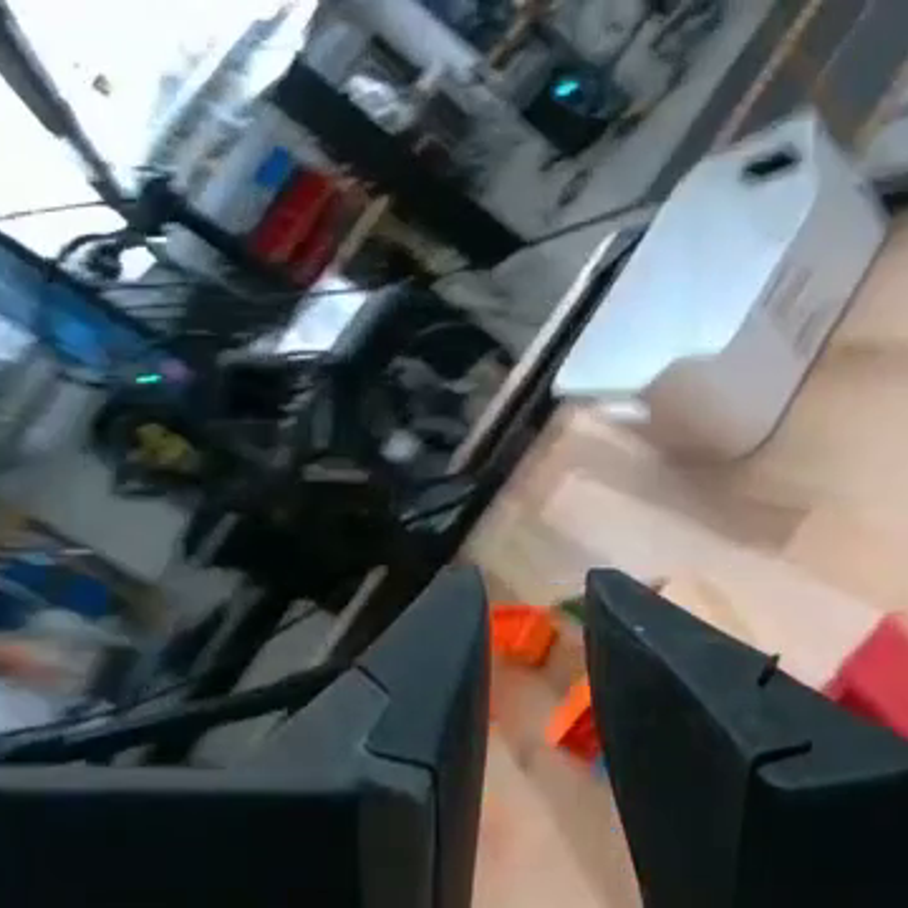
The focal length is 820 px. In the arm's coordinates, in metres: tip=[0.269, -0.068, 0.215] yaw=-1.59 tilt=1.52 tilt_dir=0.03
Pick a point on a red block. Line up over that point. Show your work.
Red block: pixel (899, 684)
Where the gripper would land: right of the picture
Error right in the picture ≈ -0.004 m
Error up in the picture ≈ 0.130 m
Picture right, in the arm's axes = (cos(yaw), sin(yaw)) = (cos(-1.59), sin(-1.59)) = (-0.019, -1.000)
Picture up, in the arm's axes = (-sin(yaw), cos(yaw)) = (1.000, -0.019)
Move = error right × picture right + error up × picture up = -0.004 × (-0.019, -1.000) + 0.130 × (1.000, -0.019) = (0.130, 0.002) m
New position = tip + move = (0.269, -0.068) + (0.130, 0.002) = (0.399, -0.066) m
Length of the move = √(0.130² + 0.002²) = 0.130 m
Lined up before moving (within 0.02 m)? 0.130 ≥ 0.02, so no
